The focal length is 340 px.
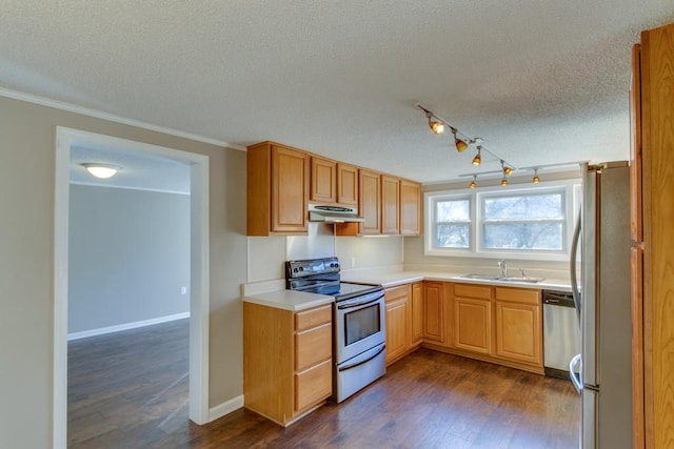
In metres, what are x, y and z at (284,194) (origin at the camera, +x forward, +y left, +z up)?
(2.96, 0.45, 0.27)

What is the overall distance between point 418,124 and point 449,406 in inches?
92.5

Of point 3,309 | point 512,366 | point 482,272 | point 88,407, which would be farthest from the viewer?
point 482,272

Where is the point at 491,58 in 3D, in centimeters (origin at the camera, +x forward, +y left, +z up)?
(151, -68, 74)

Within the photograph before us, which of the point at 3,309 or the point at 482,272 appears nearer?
the point at 3,309

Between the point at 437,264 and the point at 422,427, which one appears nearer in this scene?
the point at 422,427

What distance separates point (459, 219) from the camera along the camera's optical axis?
194 inches

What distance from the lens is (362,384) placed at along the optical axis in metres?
3.22

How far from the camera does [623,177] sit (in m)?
1.69

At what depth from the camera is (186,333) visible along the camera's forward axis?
5.18m

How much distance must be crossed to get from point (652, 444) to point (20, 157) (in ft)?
10.1

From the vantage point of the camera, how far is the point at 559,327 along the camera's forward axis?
349 centimetres

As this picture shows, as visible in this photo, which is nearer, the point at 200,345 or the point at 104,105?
the point at 104,105

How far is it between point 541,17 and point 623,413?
1.87 m

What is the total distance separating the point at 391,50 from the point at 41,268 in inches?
87.6

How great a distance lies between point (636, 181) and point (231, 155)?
2679mm

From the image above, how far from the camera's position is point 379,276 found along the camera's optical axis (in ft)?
15.0

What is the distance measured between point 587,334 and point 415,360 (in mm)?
2488

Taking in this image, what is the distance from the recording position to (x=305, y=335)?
8.91ft

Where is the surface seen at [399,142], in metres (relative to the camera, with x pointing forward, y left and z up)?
(2.85, -0.52, 0.69)

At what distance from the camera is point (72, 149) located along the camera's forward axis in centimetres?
313

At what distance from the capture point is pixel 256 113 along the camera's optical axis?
218cm

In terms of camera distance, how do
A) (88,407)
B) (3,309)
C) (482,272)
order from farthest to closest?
1. (482,272)
2. (88,407)
3. (3,309)
